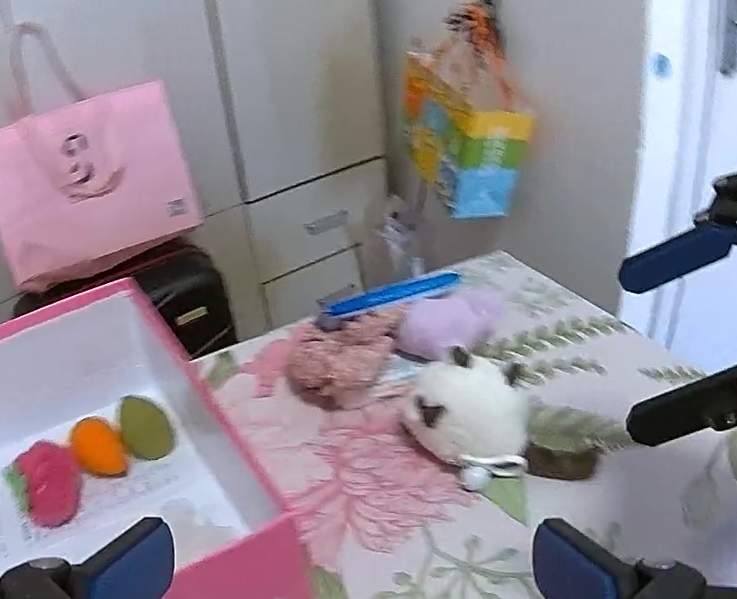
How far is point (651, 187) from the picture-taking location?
870 mm

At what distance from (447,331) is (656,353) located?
20.4 centimetres

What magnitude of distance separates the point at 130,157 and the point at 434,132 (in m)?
0.49

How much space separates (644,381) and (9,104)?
0.97 metres

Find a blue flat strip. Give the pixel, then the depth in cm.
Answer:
(392, 294), 52.5 cm

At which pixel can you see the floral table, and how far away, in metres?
(427, 588), 0.355 metres

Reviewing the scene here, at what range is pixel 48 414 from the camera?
1.567 ft

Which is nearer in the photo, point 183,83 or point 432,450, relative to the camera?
point 432,450

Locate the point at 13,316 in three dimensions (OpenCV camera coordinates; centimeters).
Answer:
(-59.0, 1.5, 96.6)

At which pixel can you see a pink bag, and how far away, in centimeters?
[88, 188], 92.2 centimeters

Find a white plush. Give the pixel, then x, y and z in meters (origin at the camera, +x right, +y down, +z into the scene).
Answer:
(470, 410), at (0.066, 0.070, 0.409)

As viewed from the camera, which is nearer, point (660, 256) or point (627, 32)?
point (660, 256)

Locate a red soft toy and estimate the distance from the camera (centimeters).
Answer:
(47,481), 39.1 centimeters

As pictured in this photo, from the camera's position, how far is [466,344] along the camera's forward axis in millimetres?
488

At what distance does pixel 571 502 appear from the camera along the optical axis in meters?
0.40

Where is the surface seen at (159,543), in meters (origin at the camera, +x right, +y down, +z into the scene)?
(-0.046, 0.052, 0.129)

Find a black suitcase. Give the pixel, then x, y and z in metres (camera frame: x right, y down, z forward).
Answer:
(188, 297), at (-0.279, -0.007, 0.984)

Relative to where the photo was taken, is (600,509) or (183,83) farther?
(183,83)

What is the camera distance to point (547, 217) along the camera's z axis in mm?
1041

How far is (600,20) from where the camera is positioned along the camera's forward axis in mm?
804

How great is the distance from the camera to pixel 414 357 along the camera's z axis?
20.33 inches

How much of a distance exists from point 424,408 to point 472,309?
0.409 feet

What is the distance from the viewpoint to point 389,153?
1.39 m
